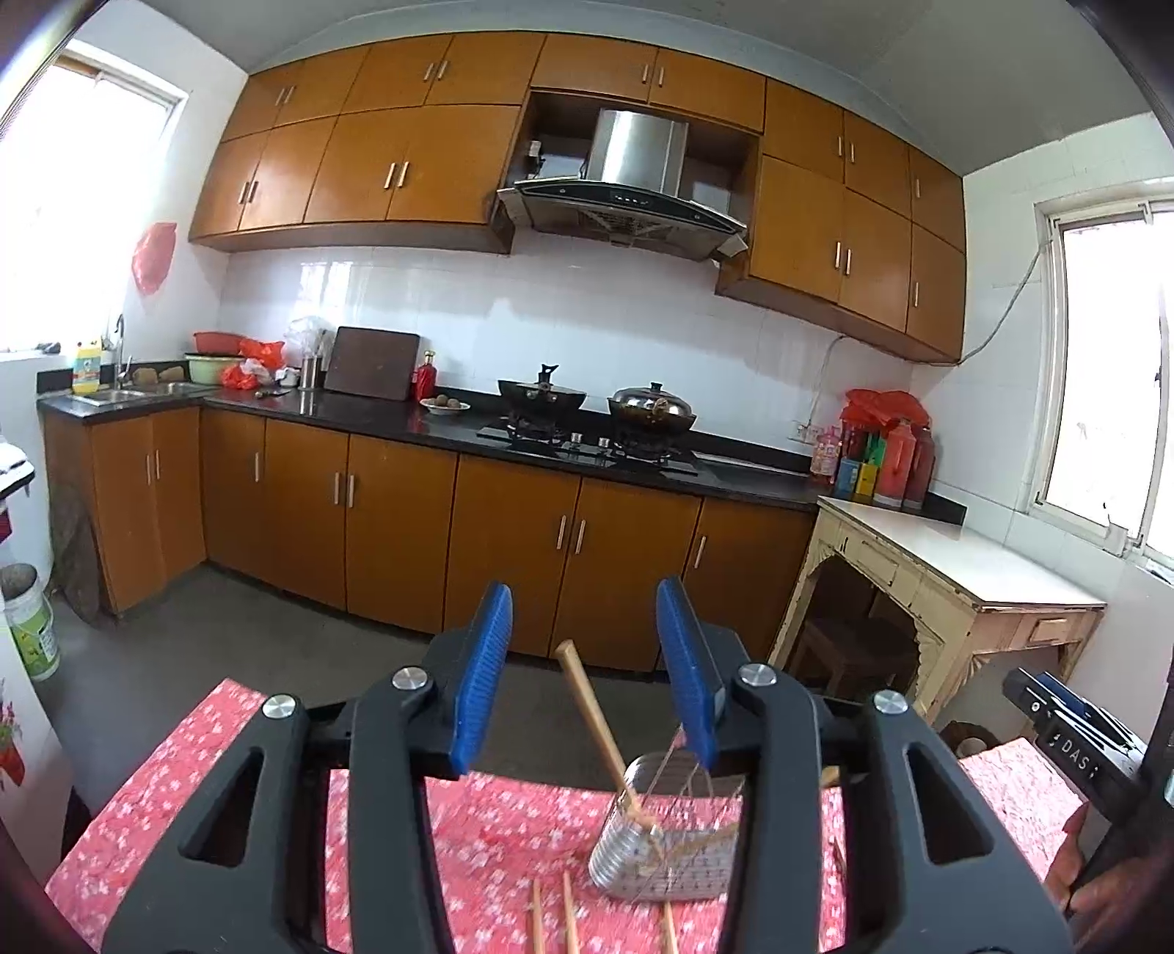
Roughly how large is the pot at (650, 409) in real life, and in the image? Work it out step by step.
Physical size ≈ 27.2 cm
Edge pixels: (609, 408), (690, 408)
Size in pixels = 690 - 609 = 81 px
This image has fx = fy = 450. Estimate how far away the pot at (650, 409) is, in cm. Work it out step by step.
Depth = focal length × physical size / size in pixels = 450 × 27.2 / 81 = 151.1 cm
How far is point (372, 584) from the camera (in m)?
1.371
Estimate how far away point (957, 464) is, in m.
1.398
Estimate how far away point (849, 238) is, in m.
1.298
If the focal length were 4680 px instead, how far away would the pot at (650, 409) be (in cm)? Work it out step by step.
Depth = focal length × physical size / size in pixels = 4680 × 27.2 / 81 = 1571.6 cm
